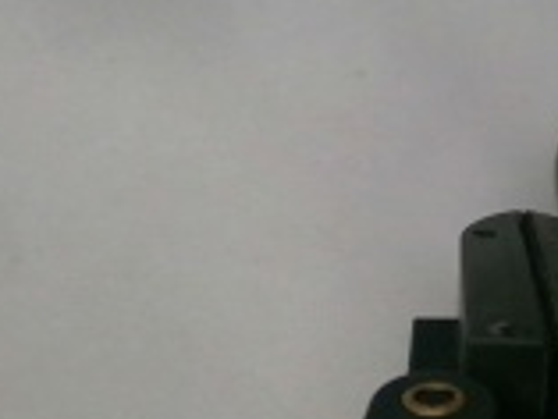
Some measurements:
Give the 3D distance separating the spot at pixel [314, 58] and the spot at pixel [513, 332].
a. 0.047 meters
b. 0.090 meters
b
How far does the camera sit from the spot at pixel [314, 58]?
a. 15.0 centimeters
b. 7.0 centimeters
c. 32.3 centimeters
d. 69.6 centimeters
a
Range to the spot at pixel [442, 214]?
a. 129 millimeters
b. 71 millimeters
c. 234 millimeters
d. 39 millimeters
a
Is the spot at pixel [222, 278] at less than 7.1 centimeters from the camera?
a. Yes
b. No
b
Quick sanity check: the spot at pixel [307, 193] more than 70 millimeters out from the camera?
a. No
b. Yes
b
